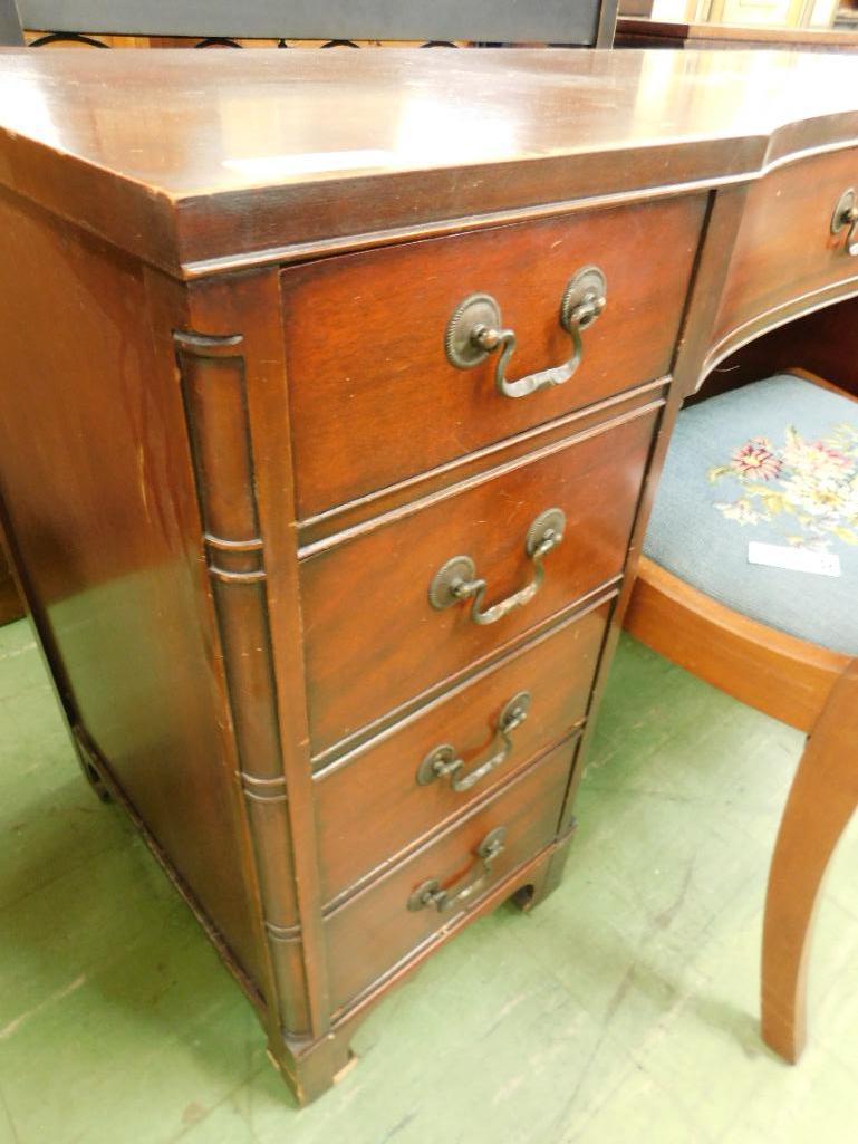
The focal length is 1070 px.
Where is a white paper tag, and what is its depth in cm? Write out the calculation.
Pixel: (793, 558)
Endpoints: (749, 550), (839, 566)
Apparent size = sqrt((839 - 749)**2 + (566 - 550)**2) = 91 px
Real size ~ 8.2 cm
Depth = focal length * real size / apparent size = 1070 * 8.2 / 91 = 96.4 cm
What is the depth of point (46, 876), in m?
1.208
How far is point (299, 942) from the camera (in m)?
0.809
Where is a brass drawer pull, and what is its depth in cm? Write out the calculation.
Pixel: (492, 336)
Endpoints: (447, 358), (604, 307)
Apparent size = sqrt((604 - 447)**2 + (358 - 307)**2) = 165 px
Real size ~ 9.1 cm
Depth = focal length * real size / apparent size = 1070 * 9.1 / 165 = 59.0 cm
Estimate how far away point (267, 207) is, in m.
0.466
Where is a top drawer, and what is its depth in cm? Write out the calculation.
Pixel: (408, 313)
Endpoints: (291, 412), (696, 240)
Apparent size = sqrt((696 - 291)**2 + (412 - 240)**2) = 440 px
Real size ~ 24.0 cm
Depth = focal length * real size / apparent size = 1070 * 24.0 / 440 = 58.4 cm
